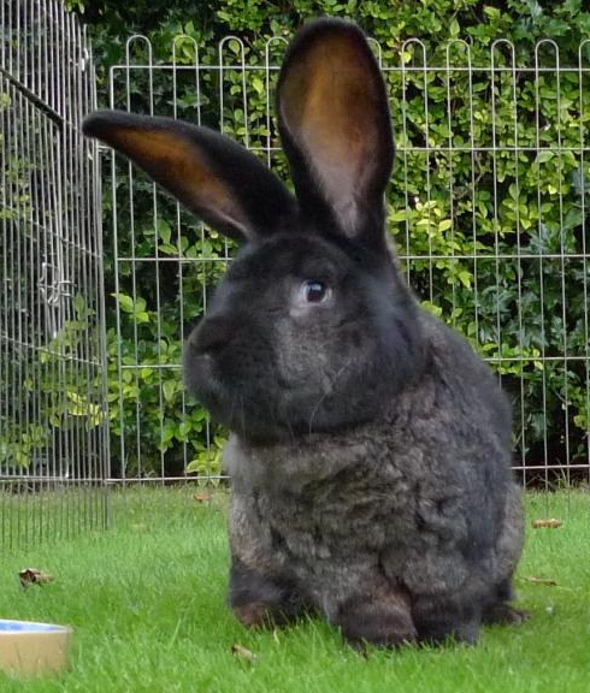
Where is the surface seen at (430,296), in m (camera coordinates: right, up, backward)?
(0.71, 0.26, -7.03)

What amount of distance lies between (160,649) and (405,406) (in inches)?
30.0

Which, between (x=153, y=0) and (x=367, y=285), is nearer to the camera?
(x=367, y=285)

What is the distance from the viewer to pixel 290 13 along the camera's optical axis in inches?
297

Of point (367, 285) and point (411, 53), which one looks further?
point (411, 53)

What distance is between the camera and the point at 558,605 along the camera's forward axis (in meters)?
3.68

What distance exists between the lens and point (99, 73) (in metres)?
7.45

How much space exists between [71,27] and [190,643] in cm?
405

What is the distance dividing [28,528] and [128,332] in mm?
1863

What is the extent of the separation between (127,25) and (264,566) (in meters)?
5.11

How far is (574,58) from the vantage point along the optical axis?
7484 mm

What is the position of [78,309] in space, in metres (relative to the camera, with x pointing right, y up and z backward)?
(-0.99, 0.17, -6.15)

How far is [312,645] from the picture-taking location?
9.61 ft

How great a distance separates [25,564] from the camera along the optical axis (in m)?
4.74

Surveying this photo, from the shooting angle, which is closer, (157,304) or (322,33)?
(322,33)

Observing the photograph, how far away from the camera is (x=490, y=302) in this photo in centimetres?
715

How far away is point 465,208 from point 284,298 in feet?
14.5

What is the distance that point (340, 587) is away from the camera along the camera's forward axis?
9.72 ft

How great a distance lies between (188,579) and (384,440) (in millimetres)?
1526

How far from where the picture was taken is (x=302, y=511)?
2.97m

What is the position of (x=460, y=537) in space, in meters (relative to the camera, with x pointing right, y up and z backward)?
(0.36, -0.42, -2.97)
